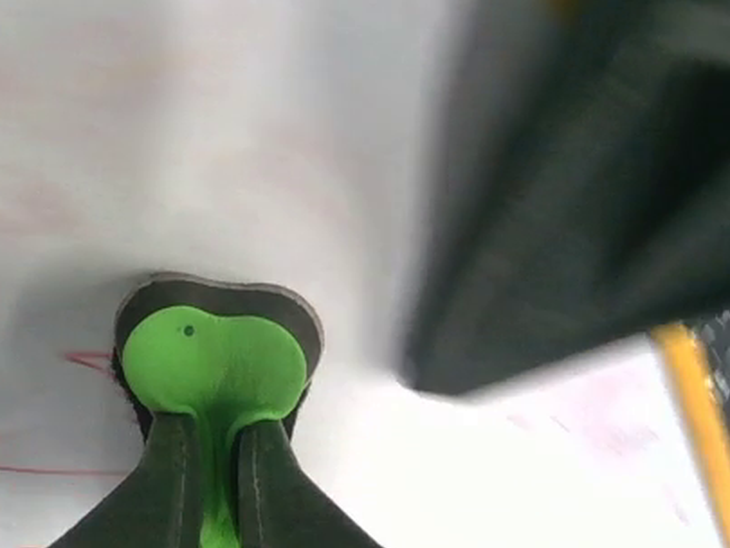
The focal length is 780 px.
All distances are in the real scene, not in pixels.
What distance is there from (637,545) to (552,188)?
10.5cm

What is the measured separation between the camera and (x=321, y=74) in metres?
0.116

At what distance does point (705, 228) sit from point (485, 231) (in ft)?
0.094

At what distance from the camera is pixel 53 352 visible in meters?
0.145

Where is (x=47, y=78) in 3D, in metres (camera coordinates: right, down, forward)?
(-0.048, -0.030, 0.114)

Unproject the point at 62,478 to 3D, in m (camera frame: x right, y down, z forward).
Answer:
(-0.068, 0.046, 0.165)

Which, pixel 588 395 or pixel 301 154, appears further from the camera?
pixel 588 395

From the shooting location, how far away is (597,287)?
124 millimetres

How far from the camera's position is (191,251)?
132mm

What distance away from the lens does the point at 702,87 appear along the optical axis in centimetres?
10.3

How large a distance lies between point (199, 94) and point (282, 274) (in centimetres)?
3.5

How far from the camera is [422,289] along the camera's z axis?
0.450 feet

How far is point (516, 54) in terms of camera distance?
0.374ft

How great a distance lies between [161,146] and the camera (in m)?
0.122

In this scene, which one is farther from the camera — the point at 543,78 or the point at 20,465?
the point at 20,465

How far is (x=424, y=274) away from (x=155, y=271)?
4.6 cm

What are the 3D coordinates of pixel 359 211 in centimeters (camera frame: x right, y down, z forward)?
(-0.1, -1.0, 12.9)

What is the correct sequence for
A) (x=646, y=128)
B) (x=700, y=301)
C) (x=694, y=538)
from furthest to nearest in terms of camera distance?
1. (x=694, y=538)
2. (x=700, y=301)
3. (x=646, y=128)

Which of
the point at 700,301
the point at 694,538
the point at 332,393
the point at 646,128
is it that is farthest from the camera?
the point at 694,538

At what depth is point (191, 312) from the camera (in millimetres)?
123

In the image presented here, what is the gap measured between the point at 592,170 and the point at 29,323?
101 millimetres

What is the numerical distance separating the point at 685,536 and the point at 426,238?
9.5 centimetres
